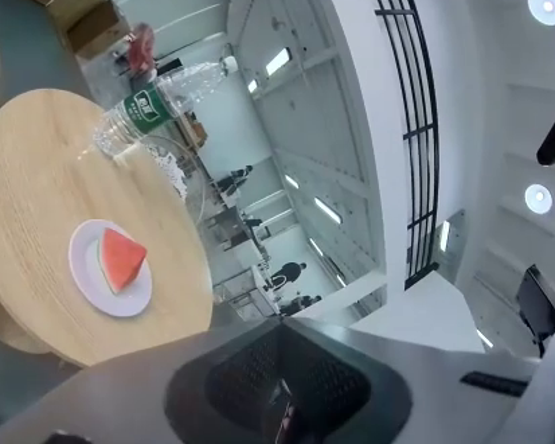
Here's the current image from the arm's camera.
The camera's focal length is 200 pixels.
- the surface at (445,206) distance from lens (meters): 3.14
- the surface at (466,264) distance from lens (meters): 3.90
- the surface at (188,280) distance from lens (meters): 0.44
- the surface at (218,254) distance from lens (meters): 4.08
